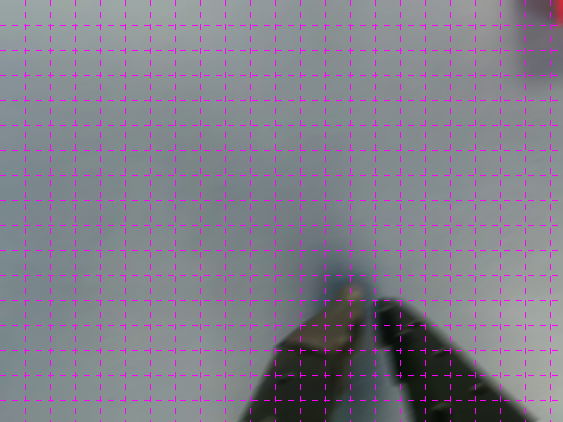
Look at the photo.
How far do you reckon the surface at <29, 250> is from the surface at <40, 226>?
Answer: 9 millimeters
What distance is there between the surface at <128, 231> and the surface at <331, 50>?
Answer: 92 millimeters
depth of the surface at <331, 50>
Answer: 134 millimeters
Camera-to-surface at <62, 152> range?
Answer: 145 millimeters
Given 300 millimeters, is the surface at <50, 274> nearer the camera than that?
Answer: yes
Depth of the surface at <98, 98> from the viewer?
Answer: 143 millimeters
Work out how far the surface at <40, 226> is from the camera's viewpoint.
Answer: 145 millimeters
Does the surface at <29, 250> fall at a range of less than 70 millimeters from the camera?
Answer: no
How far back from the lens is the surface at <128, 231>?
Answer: 141 millimeters
